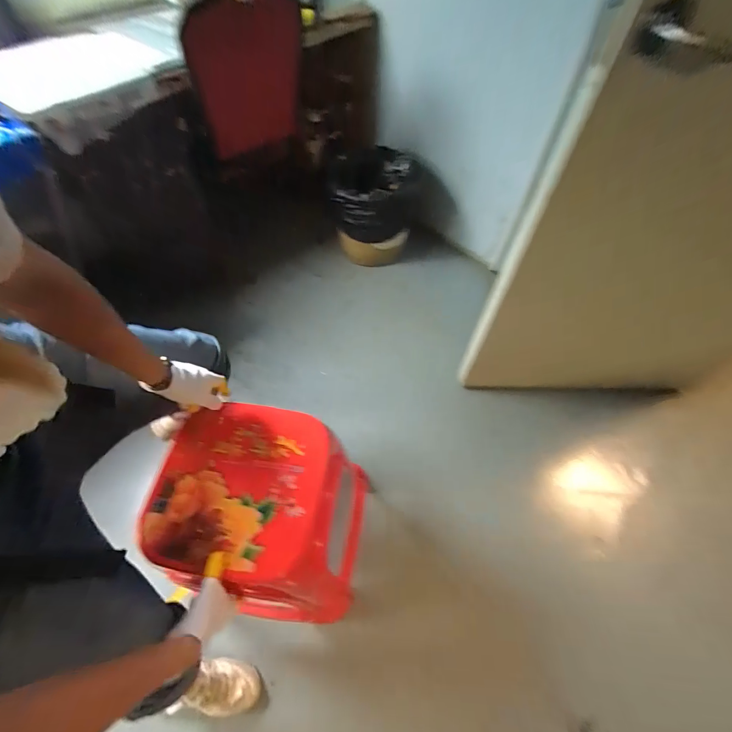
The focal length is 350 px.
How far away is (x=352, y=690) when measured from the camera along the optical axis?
849 mm

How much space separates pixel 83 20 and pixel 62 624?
1.345m

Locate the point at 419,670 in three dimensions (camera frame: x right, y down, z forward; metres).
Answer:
(0.131, 0.745, 0.865)

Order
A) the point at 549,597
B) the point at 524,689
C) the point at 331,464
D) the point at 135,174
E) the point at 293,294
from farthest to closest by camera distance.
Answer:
the point at 293,294 → the point at 135,174 → the point at 549,597 → the point at 524,689 → the point at 331,464

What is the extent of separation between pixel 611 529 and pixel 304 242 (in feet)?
4.662

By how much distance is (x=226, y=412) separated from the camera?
26.95 inches

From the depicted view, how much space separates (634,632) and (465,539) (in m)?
0.427

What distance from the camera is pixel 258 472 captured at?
627 mm

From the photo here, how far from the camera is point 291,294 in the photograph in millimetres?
1458

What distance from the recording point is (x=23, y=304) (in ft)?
1.240

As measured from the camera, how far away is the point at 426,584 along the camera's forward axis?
0.968 m

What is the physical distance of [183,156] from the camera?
1.051 m

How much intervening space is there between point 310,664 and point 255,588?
1.535ft

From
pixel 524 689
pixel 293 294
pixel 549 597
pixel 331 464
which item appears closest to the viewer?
pixel 331 464

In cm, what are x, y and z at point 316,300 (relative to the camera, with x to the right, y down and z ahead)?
(-21.0, -27.5, 149.2)

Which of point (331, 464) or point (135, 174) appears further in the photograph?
point (135, 174)

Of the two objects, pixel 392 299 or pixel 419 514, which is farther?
pixel 392 299

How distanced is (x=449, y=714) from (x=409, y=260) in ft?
4.915

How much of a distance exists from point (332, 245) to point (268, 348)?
0.503 metres

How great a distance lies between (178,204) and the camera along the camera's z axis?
1.140m

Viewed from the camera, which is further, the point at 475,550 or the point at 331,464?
the point at 475,550

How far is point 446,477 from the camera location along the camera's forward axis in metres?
1.110

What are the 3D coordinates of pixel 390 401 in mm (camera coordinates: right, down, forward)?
(90, 127, 1269)
